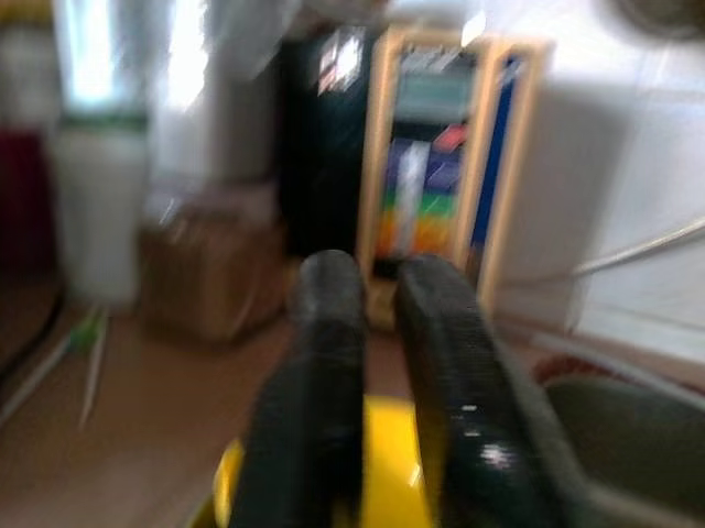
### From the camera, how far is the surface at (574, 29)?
~47.4 centimetres

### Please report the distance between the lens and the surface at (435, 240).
~40.6 centimetres

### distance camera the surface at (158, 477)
~26.6 centimetres

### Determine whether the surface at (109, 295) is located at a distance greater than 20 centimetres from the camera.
Yes

